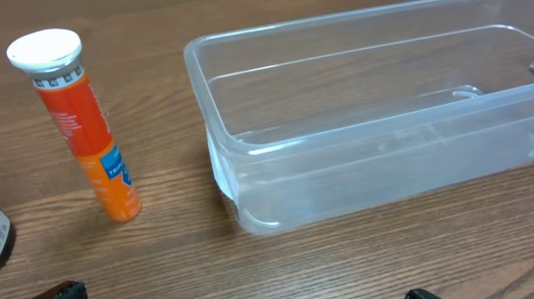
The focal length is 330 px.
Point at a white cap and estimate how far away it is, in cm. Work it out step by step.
Position in the image: (46, 49)
Opposite edges: (9, 60), (80, 42)
Size in the image = √((80 − 9)² + (60 − 42)²) = 73 px
Physical size ≈ 3.3 cm
Depth = focal length × physical size / size in the image = 330 × 3.3 / 73 = 14.9 cm
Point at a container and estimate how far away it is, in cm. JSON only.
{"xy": [372, 105], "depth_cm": 34.3}
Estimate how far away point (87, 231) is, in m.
0.26
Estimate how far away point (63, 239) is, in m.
0.25
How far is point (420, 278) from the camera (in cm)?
22.4
